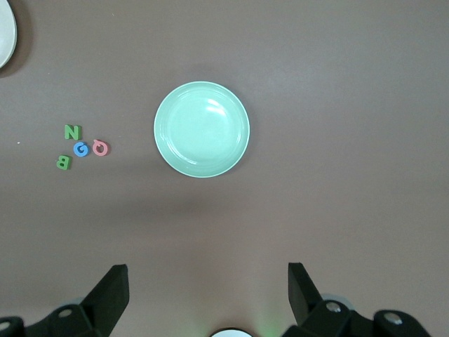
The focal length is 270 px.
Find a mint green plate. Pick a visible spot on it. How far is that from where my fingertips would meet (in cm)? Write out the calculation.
Where the fingertips would meet: pixel (208, 268), depth ≈ 16.4 cm
Mint green plate: pixel (201, 123), depth ≈ 58.1 cm
Forward = object depth − fingertip depth = 58.1 − 16.4 = 41.7 cm
Right of the fingertips ≈ -4.1 cm
Down from the fingertips ≈ -15.9 cm
Distance = √(forward² + right² + down²) = √(41.7² + (-4.1)² + (-15.9)²) = 44.8 cm
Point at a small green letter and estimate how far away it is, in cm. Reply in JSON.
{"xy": [72, 131], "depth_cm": 58.4}
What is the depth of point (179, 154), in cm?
59.1
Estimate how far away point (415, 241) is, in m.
0.62
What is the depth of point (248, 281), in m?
0.65
